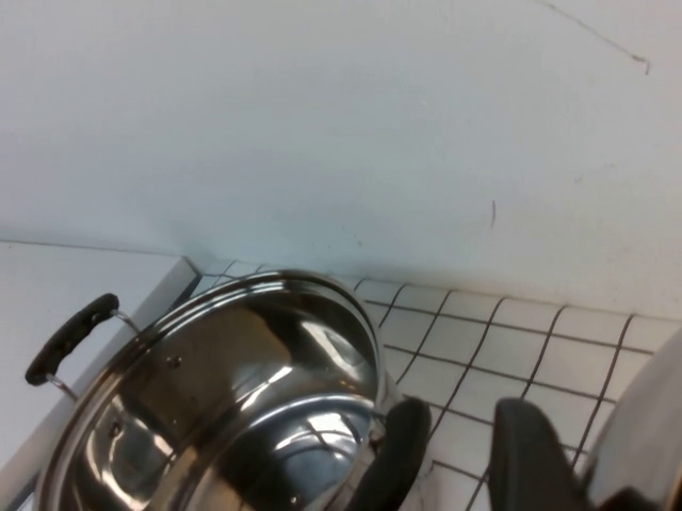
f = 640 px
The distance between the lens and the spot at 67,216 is 91.0cm.
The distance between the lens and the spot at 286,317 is 47.7cm.
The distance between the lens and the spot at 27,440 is 68.5cm.
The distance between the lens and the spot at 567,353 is 47.4cm.
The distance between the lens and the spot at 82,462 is 42.8cm.
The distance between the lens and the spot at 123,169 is 71.7cm.
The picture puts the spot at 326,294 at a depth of 44.1cm.
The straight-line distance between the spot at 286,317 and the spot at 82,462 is 16.6cm.
